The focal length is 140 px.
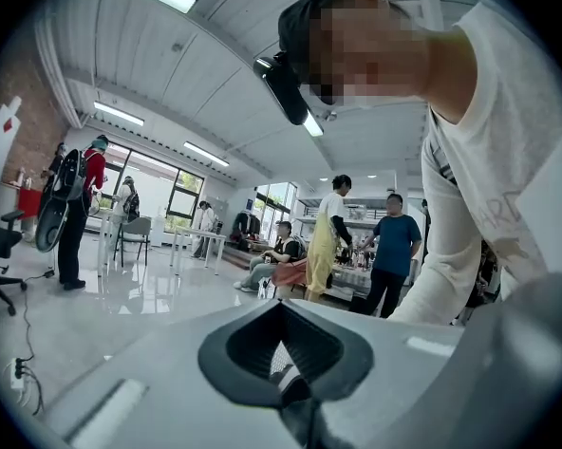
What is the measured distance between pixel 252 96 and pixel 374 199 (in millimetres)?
2572

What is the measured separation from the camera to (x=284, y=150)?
3079 mm

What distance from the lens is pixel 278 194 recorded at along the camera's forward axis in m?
5.77

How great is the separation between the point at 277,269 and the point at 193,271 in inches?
63.76

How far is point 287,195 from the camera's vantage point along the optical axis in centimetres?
592.5

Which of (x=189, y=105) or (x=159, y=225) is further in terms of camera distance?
(x=159, y=225)

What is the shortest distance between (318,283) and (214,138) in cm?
349.8

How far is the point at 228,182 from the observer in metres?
5.07

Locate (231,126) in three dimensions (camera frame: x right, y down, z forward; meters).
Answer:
(-0.992, -1.979, 2.480)

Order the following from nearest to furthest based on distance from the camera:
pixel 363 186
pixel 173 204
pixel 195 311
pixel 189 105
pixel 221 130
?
pixel 195 311 < pixel 189 105 < pixel 221 130 < pixel 173 204 < pixel 363 186

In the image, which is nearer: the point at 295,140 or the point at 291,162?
the point at 295,140

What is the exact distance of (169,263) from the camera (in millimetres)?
2311

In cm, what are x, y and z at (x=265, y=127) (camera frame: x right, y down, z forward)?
(-29.1, -185.3, 243.2)

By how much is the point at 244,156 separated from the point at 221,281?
3.07m

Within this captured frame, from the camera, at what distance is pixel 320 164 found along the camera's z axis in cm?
330.9

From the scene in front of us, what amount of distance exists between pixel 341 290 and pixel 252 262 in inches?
62.36

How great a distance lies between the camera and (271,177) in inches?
170.63

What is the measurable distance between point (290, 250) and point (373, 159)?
2585 millimetres

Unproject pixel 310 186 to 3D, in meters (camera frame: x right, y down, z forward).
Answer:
(1.233, -1.569, 5.750)

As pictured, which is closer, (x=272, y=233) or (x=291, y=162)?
(x=291, y=162)

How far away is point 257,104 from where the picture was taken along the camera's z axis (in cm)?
190.3

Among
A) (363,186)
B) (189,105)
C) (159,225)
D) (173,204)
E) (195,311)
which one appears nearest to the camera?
(195,311)

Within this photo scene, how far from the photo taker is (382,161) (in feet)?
8.25
